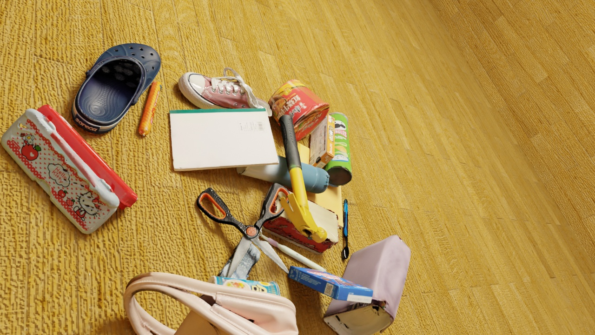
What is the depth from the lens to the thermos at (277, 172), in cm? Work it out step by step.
Edge pixels: (237, 167), (325, 190)
True size across the line of sight ~ 20.4 cm
Size in the image = sqrt((325 - 237)**2 + (190 - 167)**2) = 91 px
Focal length ~ 430 px
Distance from the camera = focal length * true size / size in the image = 430 * 20.4 / 91 = 96.4 cm
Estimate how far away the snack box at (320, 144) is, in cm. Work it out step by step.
Edge pixels: (324, 118), (323, 167)
True size across the line of sight ~ 12.7 cm
Size in the image = sqrt((324 - 323)**2 + (167 - 118)**2) = 49 px
Distance from the camera = focal length * true size / size in the image = 430 * 12.7 / 49 = 111.4 cm
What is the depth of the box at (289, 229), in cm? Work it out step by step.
Edge pixels: (263, 227), (338, 240)
True size across the line of sight ~ 16.4 cm
Size in the image = sqrt((338 - 263)**2 + (240 - 227)**2) = 76 px
Distance from the camera = focal length * true size / size in the image = 430 * 16.4 / 76 = 92.8 cm
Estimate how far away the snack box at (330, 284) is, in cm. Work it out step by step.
Edge pixels: (289, 270), (371, 300)
True size across the line of sight ~ 16.6 cm
Size in the image = sqrt((371 - 289)**2 + (300 - 270)**2) = 87 px
Distance from the camera = focal length * true size / size in the image = 430 * 16.6 / 87 = 82.0 cm
